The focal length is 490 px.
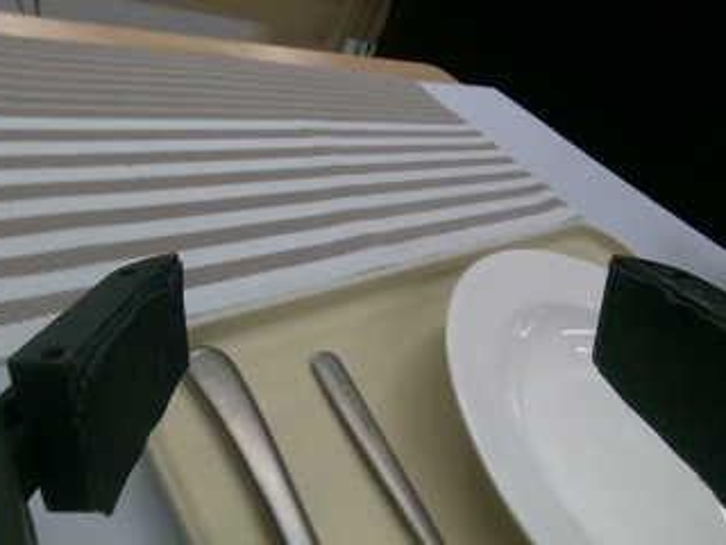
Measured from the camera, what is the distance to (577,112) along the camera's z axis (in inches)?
44.97

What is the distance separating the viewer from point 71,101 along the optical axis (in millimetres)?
276

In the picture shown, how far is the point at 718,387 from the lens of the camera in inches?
2.97

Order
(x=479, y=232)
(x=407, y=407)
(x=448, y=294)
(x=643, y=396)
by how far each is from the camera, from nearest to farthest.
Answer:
(x=643, y=396)
(x=407, y=407)
(x=448, y=294)
(x=479, y=232)

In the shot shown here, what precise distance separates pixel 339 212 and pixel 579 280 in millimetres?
143

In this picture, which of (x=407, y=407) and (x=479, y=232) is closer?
(x=407, y=407)

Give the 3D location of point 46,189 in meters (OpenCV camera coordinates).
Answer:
(-0.145, -0.038, 0.218)

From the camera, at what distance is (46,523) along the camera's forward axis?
0.411 feet

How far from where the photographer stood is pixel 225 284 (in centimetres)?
21.9

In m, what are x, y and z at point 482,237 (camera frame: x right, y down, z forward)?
(0.082, -0.024, 0.346)

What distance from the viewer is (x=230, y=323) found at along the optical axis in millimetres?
191

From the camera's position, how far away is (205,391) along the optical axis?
0.17 m

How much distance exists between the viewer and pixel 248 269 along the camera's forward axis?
0.763ft

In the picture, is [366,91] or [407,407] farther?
[366,91]

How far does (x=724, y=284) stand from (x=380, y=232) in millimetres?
355

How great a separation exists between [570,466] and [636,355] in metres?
0.14

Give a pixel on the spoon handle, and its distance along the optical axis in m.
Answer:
(248, 434), 0.162 m

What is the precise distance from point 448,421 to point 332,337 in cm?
6.1
